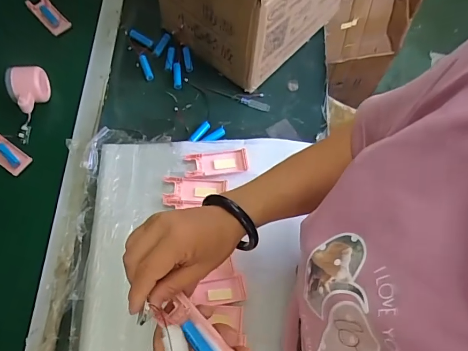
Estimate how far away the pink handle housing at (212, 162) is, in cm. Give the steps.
Endpoints: (185, 161), (247, 154)
Actual size ≈ 10.4 cm
Size in the image = √((247 − 185)² + (161 − 154)²) = 62 px
Focal length ≈ 360 px
Depth = focal length × actual size / size in the image = 360 × 10.4 / 62 = 60.4 cm
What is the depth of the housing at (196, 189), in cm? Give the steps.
Endpoints: (164, 182), (228, 186)
Actual size ≈ 10.2 cm
Size in the image = √((228 − 164)² + (186 − 182)²) = 64 px
Depth = focal length × actual size / size in the image = 360 × 10.2 / 64 = 57.4 cm
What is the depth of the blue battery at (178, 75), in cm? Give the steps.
Endpoints: (176, 61), (178, 89)
Actual size ≈ 5.1 cm
Size in the image = √((178 − 176)² + (89 − 61)²) = 28 px
Depth = focal length × actual size / size in the image = 360 × 5.1 / 28 = 65.6 cm
